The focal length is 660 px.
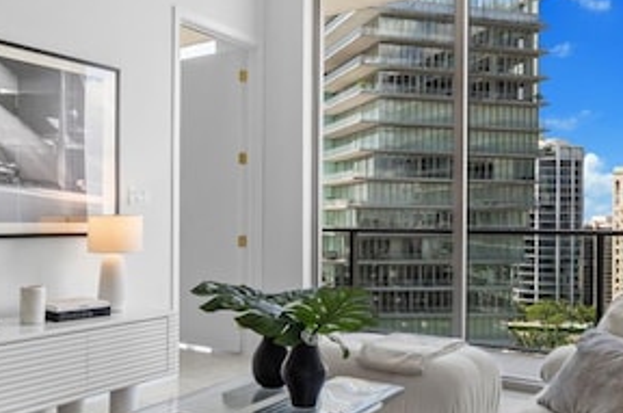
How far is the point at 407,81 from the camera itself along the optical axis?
4.60m

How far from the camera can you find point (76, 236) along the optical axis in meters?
3.51

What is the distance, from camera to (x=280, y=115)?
4.92 metres

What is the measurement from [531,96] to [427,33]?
32.6 inches

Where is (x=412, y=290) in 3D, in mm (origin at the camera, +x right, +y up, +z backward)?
(693, -584, -4645)

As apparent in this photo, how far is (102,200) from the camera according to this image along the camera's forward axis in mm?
3705

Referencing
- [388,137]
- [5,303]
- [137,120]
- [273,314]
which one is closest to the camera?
[273,314]

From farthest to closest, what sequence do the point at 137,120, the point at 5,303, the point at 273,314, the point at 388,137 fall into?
1. the point at 388,137
2. the point at 137,120
3. the point at 5,303
4. the point at 273,314

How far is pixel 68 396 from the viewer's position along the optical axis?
296 cm

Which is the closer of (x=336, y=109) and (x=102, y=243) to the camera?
(x=102, y=243)

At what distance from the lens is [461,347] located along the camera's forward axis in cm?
326

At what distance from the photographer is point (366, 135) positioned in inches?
189

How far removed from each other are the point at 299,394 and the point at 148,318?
141 centimetres

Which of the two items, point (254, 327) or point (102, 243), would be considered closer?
point (254, 327)

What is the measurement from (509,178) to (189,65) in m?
2.63

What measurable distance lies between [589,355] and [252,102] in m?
3.44

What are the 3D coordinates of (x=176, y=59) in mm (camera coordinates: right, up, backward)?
(-873, 948, -4185)

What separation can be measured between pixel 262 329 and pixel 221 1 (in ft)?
10.3

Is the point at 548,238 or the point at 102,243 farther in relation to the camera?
the point at 548,238

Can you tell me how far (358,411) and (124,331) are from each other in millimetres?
1484

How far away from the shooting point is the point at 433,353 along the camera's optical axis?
3.06 m

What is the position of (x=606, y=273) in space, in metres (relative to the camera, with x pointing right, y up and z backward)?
(1.79, -0.40, -4.11)

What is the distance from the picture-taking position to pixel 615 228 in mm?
4013
